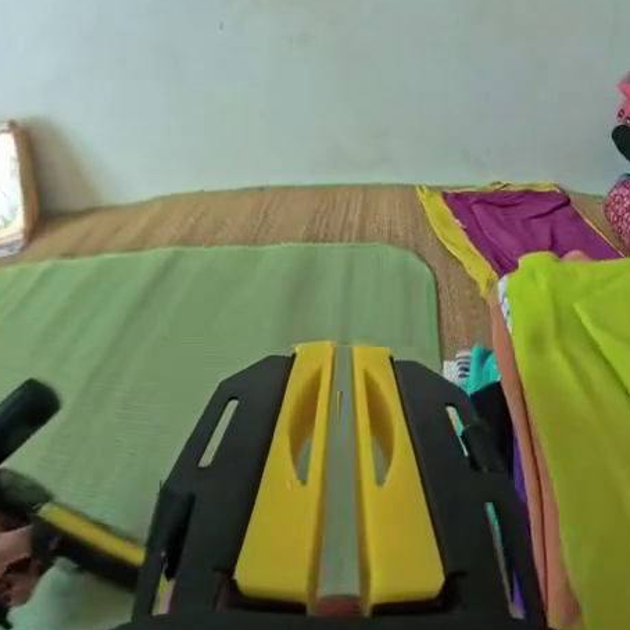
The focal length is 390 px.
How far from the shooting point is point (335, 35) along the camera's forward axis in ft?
2.340

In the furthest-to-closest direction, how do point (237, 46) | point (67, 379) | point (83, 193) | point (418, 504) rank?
1. point (83, 193)
2. point (237, 46)
3. point (67, 379)
4. point (418, 504)

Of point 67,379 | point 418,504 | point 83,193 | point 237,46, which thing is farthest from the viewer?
point 83,193

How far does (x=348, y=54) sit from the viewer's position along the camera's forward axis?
73.7cm

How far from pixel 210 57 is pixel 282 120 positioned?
0.225 m

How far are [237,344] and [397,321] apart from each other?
0.740 feet

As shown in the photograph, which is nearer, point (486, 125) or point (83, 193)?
point (486, 125)

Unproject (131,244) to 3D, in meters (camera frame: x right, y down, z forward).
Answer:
(-0.416, -0.164, 0.827)

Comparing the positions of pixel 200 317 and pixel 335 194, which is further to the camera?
pixel 335 194

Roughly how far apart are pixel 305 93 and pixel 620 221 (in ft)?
2.385

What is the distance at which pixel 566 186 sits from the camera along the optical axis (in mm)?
815

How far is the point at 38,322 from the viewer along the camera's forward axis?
2.156 feet

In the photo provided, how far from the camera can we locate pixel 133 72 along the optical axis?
0.804 m

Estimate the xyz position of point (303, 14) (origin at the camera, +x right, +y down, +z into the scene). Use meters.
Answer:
(-0.035, -0.633, 0.689)

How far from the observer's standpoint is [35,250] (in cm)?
91.7

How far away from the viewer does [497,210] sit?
711 mm

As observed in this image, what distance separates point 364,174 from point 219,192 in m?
0.369

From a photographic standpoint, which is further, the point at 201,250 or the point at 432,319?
the point at 201,250

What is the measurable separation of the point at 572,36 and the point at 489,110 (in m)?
0.257

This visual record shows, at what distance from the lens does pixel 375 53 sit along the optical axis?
0.725 m

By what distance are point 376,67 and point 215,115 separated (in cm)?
38.7

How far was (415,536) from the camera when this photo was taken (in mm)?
62

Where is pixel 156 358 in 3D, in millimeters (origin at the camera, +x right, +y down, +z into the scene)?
(-231, 59, 537)
